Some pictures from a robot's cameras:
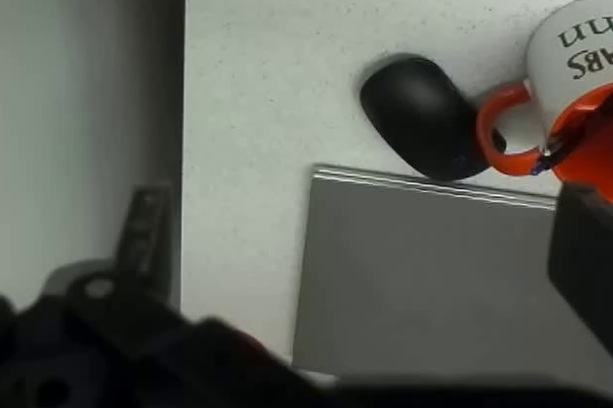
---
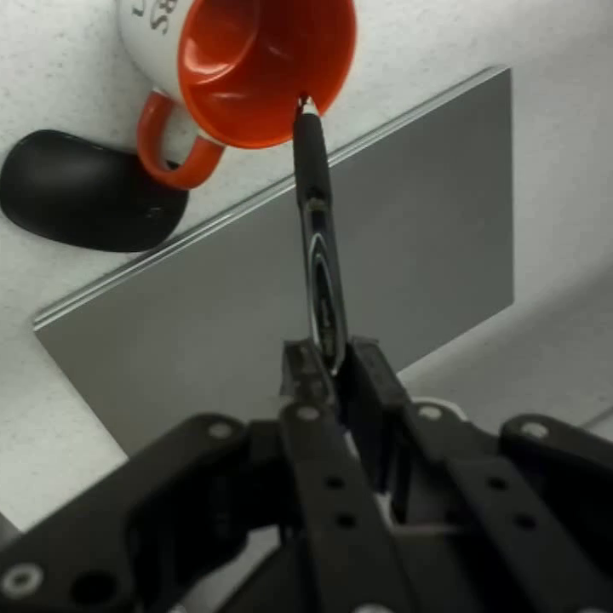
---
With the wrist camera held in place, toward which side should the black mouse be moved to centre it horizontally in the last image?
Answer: right
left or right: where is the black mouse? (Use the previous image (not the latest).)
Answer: right
